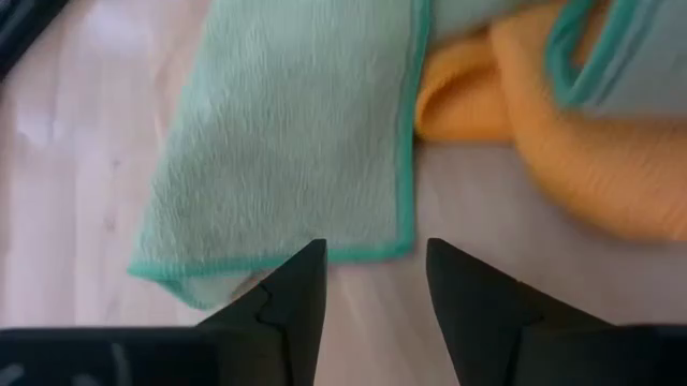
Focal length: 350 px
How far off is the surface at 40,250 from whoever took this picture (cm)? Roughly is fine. Maybe 26 cm.
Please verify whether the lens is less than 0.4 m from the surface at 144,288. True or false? true
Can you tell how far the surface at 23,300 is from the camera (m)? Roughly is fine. Depth: 0.26 m.
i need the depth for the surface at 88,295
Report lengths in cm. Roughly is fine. It's about 21 cm away.
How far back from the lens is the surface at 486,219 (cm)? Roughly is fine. That's 11 cm.
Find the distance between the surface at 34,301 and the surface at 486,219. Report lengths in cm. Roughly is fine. They're about 31 cm apart.
